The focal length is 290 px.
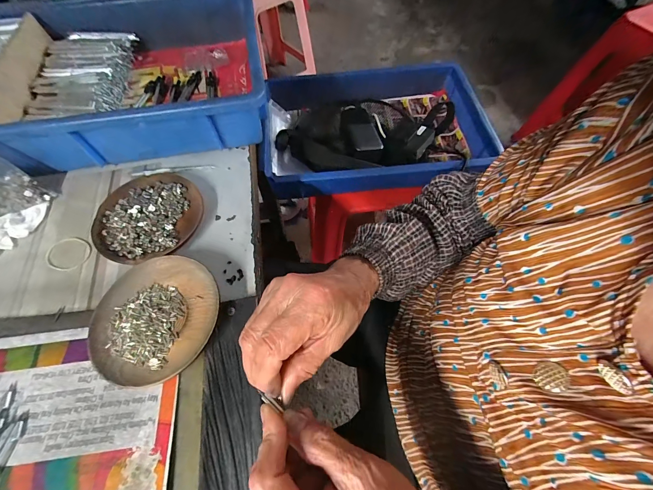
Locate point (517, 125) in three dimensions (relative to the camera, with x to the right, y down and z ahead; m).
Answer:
(0.888, -0.558, 1.333)

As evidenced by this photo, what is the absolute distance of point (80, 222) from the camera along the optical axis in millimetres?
330

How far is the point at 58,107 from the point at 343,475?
0.521m

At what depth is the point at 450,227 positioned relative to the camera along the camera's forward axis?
1.051 feet

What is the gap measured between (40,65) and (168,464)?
21.37 inches

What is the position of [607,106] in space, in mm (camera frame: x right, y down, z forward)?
(171, -84, 174)

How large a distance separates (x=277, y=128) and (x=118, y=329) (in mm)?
494

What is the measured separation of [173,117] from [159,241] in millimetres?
138

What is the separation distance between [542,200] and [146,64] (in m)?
0.601

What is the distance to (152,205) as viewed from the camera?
329mm

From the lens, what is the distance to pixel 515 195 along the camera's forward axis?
9.53 inches

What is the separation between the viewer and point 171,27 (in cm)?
47.1

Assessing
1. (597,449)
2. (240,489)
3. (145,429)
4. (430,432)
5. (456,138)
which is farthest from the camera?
(456,138)

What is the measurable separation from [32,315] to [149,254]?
0.120 metres

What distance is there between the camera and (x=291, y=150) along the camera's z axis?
1.924ft

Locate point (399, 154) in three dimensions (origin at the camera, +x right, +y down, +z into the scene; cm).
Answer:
(14.0, -17.4, 55.1)

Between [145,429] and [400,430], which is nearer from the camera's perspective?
[145,429]

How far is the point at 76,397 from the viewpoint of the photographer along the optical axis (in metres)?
0.244

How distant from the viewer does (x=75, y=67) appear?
40.2 centimetres

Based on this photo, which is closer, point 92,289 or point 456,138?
point 92,289

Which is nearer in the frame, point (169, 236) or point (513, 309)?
point (513, 309)

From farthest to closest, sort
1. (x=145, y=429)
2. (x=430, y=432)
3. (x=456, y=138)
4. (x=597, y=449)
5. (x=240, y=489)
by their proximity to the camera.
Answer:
(x=456, y=138), (x=430, y=432), (x=145, y=429), (x=240, y=489), (x=597, y=449)

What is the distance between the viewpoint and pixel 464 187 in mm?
325
